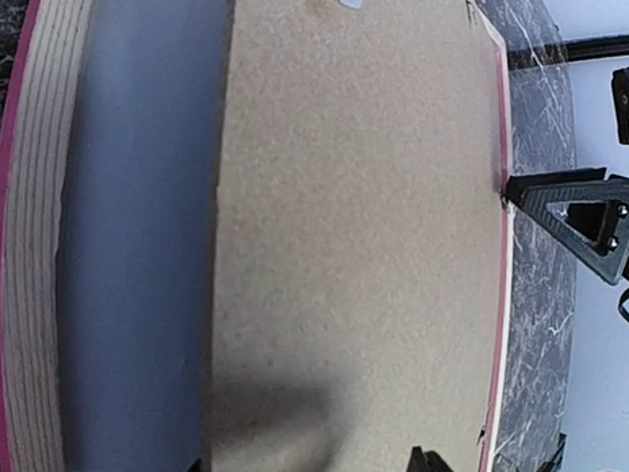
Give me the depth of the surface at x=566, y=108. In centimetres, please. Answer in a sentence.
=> The surface at x=566, y=108 appears at a camera distance of 64.6 cm.
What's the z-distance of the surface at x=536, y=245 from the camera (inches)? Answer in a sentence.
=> From the lens, the surface at x=536, y=245 is about 18.3 in away.
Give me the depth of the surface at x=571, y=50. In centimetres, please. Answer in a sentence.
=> The depth of the surface at x=571, y=50 is 75.8 cm.
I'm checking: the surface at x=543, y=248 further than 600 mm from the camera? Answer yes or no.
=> no
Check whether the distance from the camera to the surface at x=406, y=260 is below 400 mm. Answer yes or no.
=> yes
